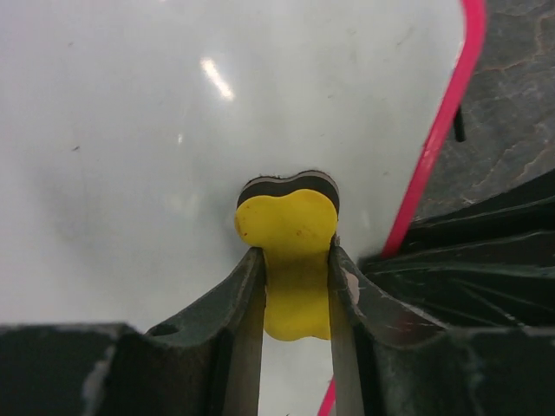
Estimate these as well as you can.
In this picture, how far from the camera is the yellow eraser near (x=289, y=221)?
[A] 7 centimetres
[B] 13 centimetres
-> [B]
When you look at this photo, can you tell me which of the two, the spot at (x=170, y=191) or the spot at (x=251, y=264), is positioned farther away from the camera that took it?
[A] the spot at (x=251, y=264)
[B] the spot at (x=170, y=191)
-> [B]
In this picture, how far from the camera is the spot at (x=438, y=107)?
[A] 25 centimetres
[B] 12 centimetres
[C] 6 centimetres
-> [B]
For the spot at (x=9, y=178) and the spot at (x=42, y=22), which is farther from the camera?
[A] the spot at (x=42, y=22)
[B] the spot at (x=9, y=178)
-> [B]
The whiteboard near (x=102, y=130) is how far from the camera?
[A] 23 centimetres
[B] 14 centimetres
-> [B]
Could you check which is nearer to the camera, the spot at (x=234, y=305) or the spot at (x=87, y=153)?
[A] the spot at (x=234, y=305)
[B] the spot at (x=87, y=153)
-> [A]
